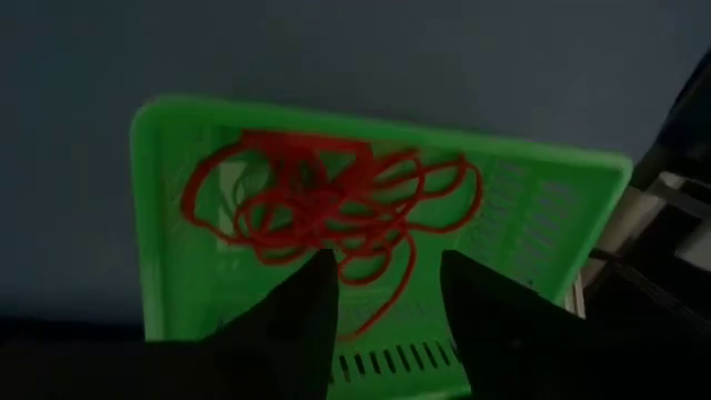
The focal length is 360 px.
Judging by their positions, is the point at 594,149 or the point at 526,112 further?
the point at 594,149

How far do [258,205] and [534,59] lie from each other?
5.50 inches

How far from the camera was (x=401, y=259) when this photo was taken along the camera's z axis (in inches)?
7.41

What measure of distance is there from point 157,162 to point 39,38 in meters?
0.067

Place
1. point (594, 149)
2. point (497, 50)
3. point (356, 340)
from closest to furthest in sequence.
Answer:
point (497, 50) < point (356, 340) < point (594, 149)

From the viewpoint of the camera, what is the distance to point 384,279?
191 millimetres

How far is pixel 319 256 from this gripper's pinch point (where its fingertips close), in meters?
0.024

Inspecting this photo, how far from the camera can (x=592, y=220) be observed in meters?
0.132

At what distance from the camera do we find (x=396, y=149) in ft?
0.508

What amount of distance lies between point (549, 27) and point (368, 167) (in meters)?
0.102

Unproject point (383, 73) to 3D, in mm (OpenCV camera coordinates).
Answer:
(10, -52, 145)

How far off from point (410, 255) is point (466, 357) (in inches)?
3.96

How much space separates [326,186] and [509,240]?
89mm

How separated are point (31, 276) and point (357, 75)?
0.503ft

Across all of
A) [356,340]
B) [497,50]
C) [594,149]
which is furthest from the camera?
[594,149]

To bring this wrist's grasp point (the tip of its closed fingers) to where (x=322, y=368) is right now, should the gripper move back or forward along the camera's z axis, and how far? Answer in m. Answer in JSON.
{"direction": "back", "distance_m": 0.026}

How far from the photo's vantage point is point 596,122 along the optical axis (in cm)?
19.6

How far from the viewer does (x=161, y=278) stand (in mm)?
97

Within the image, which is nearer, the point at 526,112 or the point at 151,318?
the point at 151,318

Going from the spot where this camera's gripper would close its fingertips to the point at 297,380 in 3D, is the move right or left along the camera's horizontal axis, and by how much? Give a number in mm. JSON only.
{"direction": "left", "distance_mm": 21}

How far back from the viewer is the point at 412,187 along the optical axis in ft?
0.554

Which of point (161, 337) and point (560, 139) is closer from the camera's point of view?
point (161, 337)

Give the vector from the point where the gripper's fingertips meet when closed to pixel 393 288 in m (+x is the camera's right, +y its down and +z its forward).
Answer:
(0.009, 0.027, 0.087)

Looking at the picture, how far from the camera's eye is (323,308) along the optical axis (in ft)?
0.267

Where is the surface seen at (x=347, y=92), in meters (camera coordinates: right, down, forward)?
(-0.004, -0.045, 0.145)

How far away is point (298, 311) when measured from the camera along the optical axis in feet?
0.219

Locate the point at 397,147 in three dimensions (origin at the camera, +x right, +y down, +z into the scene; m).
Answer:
(0.017, -0.024, 0.154)
